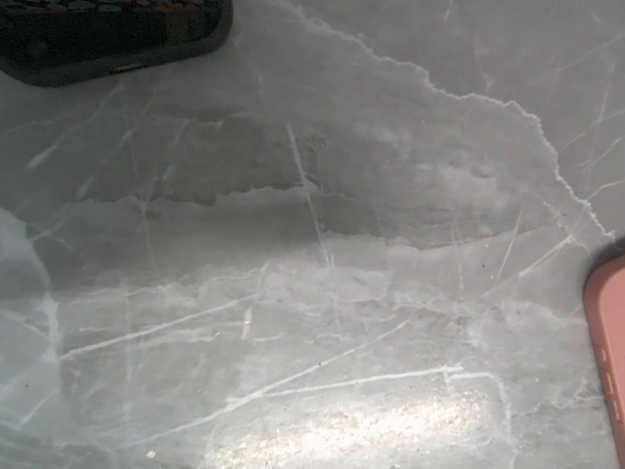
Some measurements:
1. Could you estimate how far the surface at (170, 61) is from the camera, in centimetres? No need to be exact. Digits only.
14
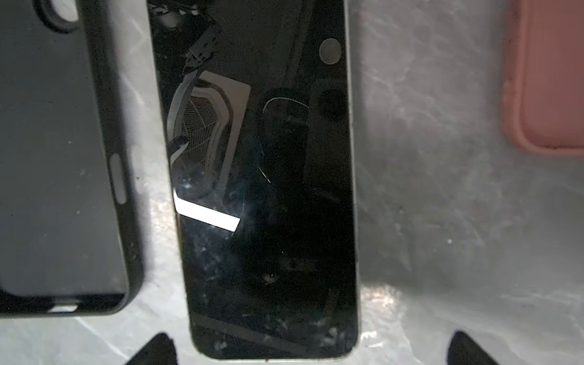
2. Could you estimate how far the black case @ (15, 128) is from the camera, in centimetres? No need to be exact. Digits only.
14
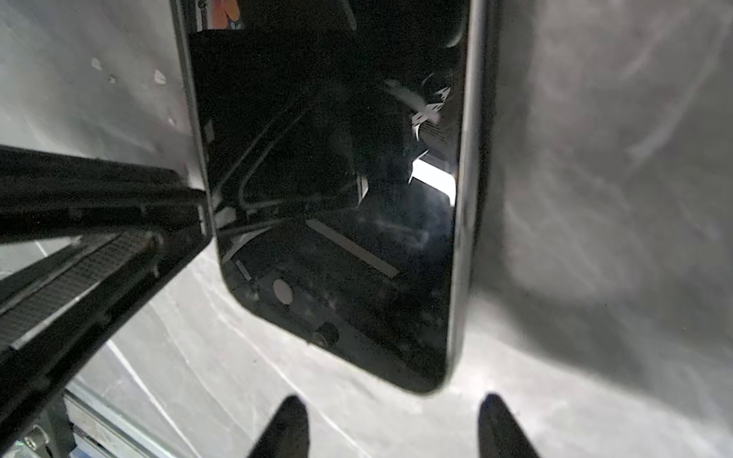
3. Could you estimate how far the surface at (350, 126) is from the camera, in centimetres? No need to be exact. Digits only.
9
